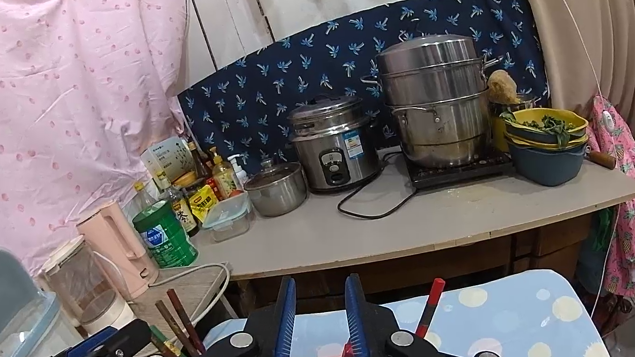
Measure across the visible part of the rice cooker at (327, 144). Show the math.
Physical size ≈ 22.3 cm
Edge pixels: (296, 151), (371, 136)
Size in the image = sqrt((371 - 296)^2 + (151 - 136)^2) = 76 px
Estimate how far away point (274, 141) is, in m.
1.134
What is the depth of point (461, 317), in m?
0.375
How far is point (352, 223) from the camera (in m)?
0.676
